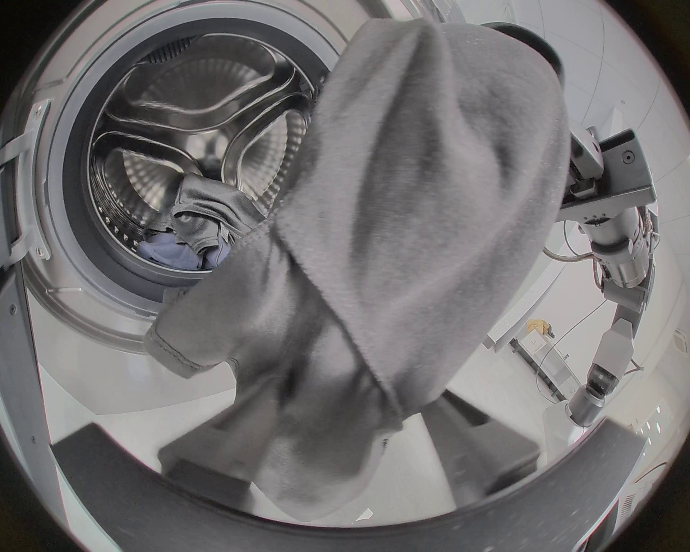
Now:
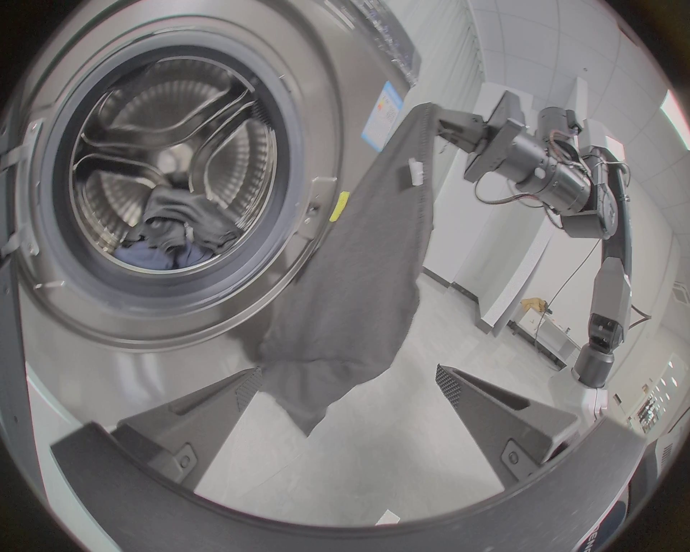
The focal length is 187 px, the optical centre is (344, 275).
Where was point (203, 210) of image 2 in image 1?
[242, 210]
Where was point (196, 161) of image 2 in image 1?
[230, 150]
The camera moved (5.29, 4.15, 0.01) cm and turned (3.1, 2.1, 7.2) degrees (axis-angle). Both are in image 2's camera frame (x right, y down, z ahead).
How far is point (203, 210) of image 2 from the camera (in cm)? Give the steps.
In image 1: (242, 210)
Lens distortion: too large to triangulate
Estimated depth ≈ 25.0 cm
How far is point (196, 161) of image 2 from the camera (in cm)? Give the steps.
In image 1: (230, 150)
Lens distortion: too large to triangulate
Estimated depth ≈ 30.4 cm
